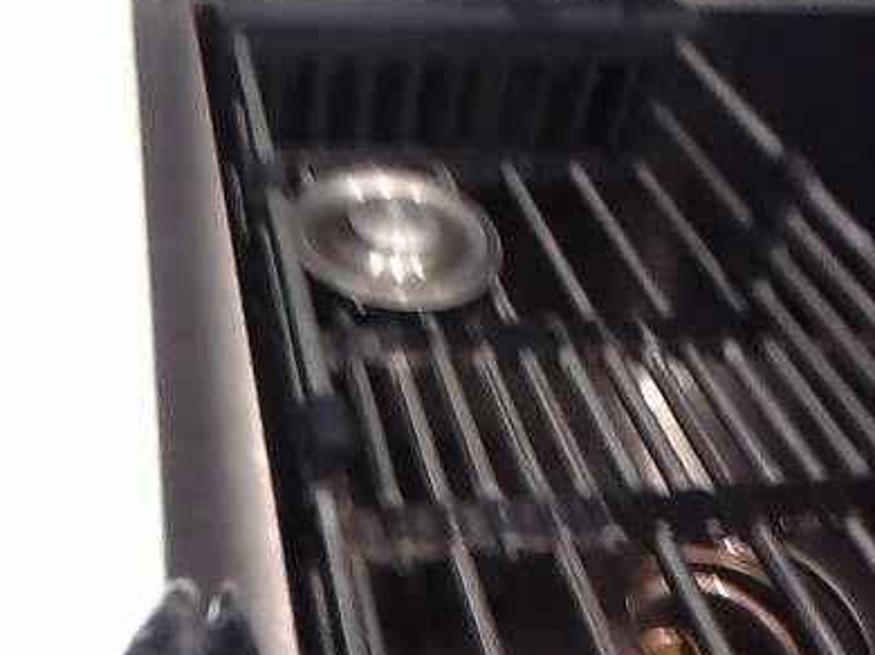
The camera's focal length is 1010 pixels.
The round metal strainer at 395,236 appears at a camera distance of 0.389 m.
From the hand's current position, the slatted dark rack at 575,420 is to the right.
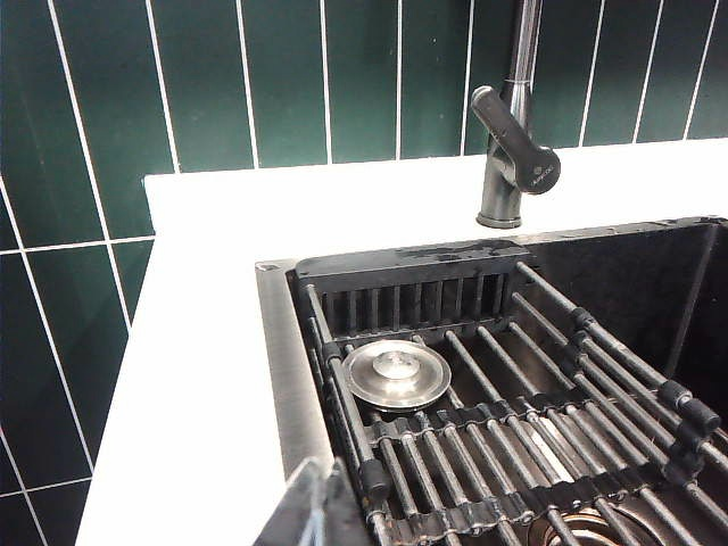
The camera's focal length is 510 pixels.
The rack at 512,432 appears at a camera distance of 0.372 m.
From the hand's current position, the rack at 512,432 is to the right.
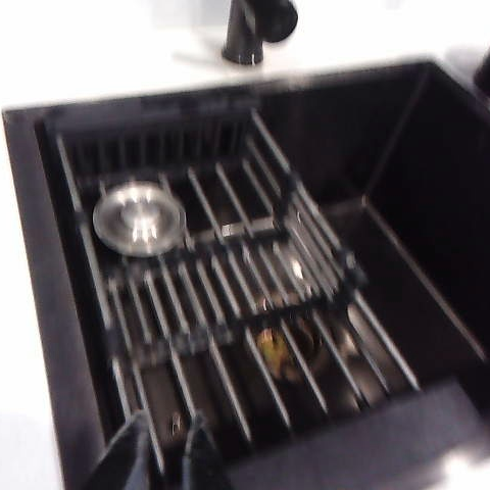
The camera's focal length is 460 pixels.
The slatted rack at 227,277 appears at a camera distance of 0.424 m.
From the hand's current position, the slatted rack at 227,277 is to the right.
